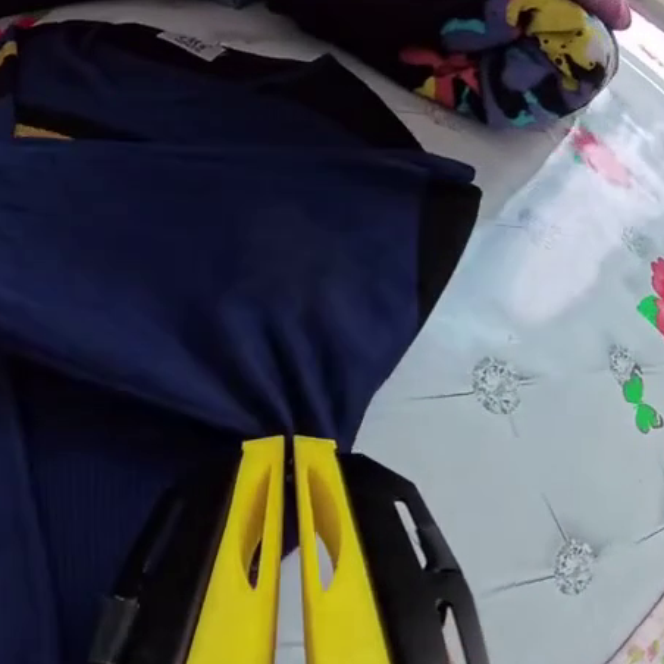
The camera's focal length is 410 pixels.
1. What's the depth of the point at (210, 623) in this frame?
0.056 m
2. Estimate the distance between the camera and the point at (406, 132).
0.273 m
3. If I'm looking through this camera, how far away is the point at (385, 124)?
0.274 m
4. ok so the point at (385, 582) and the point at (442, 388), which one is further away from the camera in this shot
the point at (442, 388)
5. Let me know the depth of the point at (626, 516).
0.202 m
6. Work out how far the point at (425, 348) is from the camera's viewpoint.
0.214 m
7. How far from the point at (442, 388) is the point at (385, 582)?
0.147 m
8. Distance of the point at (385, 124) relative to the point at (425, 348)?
0.161 m
